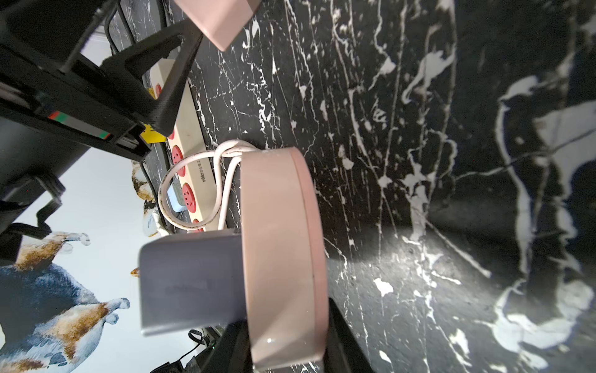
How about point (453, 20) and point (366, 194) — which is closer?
point (453, 20)

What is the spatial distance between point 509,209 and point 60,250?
778mm

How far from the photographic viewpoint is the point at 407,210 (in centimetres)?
10.6

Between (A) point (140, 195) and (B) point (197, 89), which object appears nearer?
(B) point (197, 89)

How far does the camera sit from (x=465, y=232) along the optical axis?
9.1 cm

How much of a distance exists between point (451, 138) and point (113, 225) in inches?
29.28

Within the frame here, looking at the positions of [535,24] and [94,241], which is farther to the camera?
[94,241]

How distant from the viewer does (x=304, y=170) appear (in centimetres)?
7.9

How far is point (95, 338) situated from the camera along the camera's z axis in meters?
0.500

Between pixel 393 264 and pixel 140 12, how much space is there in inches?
17.28

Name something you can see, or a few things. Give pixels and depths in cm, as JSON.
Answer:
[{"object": "grey plug", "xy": [190, 284], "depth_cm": 6.9}]

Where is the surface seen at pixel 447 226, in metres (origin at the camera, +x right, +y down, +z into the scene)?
(0.072, 0.016, 0.095)

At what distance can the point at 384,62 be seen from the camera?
97 millimetres

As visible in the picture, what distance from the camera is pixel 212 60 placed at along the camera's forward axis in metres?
0.200

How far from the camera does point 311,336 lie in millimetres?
68

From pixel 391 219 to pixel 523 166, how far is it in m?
0.053

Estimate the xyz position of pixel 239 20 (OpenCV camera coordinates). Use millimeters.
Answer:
(-34, -107, 142)

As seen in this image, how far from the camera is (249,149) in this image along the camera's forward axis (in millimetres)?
184
